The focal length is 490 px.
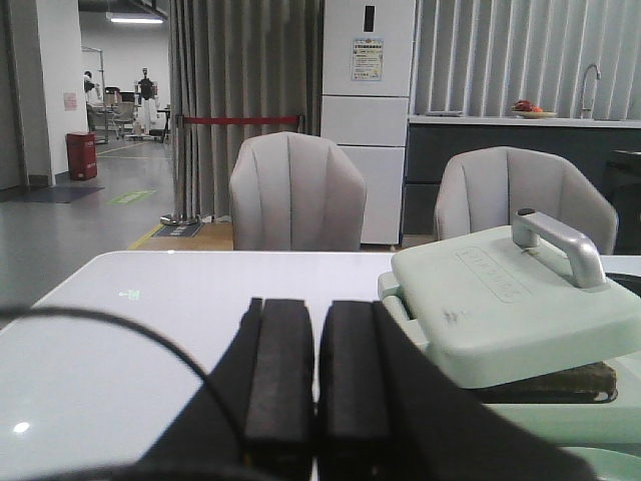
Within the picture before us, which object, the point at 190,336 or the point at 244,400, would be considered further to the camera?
the point at 190,336

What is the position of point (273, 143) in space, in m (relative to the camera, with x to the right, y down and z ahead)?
(-0.170, -0.267, 1.762)

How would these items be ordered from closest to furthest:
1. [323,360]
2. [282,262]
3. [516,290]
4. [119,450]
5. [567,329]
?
1. [323,360]
2. [567,329]
3. [119,450]
4. [516,290]
5. [282,262]

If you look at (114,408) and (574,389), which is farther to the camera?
(114,408)

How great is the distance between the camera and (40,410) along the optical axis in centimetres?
44.4

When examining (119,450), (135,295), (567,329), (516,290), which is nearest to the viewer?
(567,329)

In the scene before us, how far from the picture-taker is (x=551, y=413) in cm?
37.6

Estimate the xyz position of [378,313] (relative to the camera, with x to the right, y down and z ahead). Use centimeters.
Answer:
(1.2, 2.1, 10.7)

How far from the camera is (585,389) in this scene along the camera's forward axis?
38.8cm

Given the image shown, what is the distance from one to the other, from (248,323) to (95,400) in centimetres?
43.5

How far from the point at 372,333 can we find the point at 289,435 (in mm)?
34

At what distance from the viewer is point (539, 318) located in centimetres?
38.4

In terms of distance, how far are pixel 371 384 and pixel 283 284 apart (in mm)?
675

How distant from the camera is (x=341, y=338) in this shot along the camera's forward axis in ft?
0.33

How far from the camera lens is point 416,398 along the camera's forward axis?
0.08 m

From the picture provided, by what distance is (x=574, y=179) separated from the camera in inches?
53.36

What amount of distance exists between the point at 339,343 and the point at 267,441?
0.098ft

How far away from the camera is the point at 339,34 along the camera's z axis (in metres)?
3.11

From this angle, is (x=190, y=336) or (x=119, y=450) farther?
(x=190, y=336)

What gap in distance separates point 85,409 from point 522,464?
1.557 feet

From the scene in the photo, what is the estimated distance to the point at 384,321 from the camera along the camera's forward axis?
102 millimetres

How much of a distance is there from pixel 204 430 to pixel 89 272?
0.80 meters

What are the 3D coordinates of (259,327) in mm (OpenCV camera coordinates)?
(-13, 22, 100)
